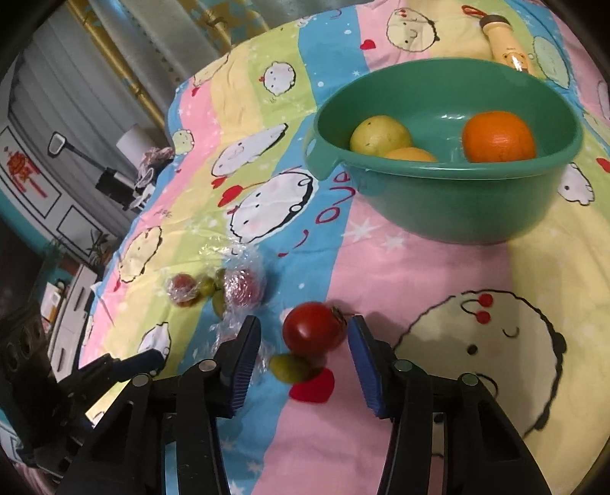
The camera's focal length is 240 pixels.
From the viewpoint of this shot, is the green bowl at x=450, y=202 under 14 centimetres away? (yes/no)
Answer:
yes
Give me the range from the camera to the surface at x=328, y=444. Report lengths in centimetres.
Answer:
approx. 9.5 centimetres
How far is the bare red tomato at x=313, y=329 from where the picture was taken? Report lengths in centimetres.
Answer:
approx. 12.2 centimetres
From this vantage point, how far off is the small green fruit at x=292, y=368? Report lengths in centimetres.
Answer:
approx. 12.3 centimetres
